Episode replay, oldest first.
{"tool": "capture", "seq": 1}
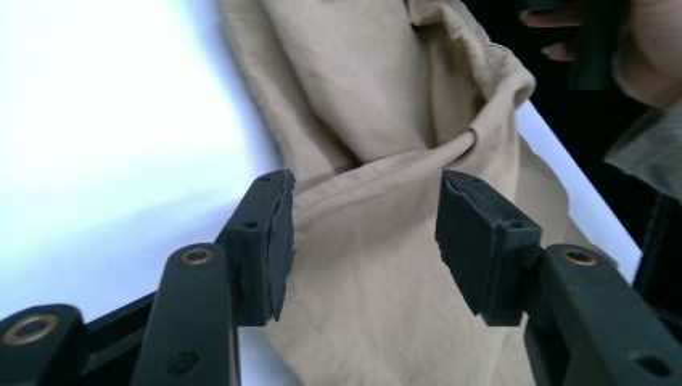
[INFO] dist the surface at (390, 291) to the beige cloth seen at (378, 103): 0.110 metres
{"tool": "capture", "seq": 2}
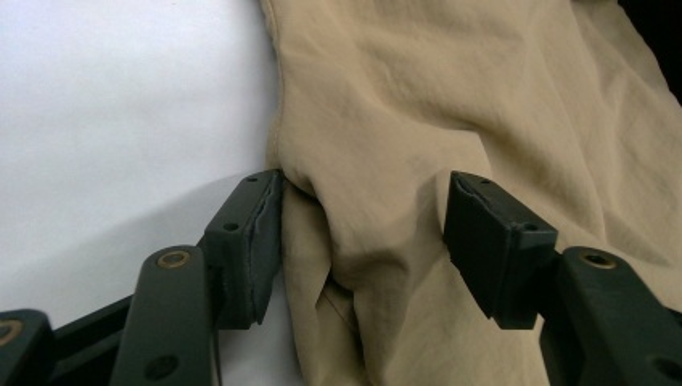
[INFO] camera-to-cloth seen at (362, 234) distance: 0.094 metres
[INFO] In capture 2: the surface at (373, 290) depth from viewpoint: 0.097 metres
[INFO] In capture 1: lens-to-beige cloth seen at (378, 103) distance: 0.213 metres
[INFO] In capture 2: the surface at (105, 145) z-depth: 0.094 metres
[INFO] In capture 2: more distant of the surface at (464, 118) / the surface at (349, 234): the surface at (464, 118)
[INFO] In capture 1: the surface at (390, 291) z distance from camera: 0.184 metres
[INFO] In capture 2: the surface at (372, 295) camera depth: 0.097 metres
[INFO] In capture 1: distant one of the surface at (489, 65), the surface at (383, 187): the surface at (489, 65)
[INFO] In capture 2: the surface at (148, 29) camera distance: 0.109 metres
